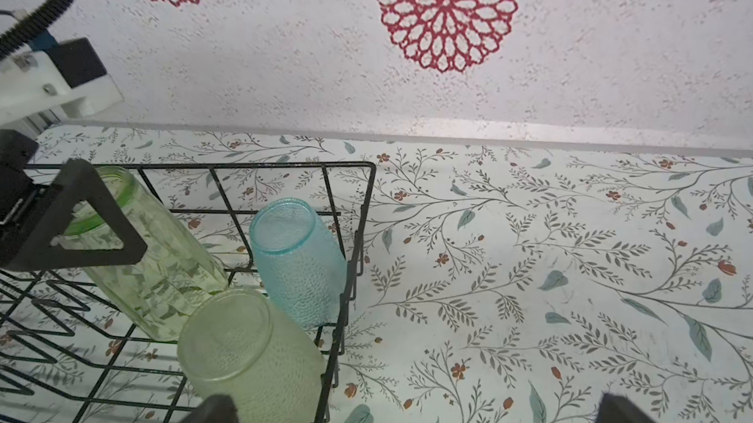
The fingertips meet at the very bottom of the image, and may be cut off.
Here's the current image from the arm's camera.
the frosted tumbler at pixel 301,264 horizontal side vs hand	left
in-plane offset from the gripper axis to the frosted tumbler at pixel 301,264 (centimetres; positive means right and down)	-9.0, 8.7
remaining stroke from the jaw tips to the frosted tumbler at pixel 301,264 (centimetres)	18.5
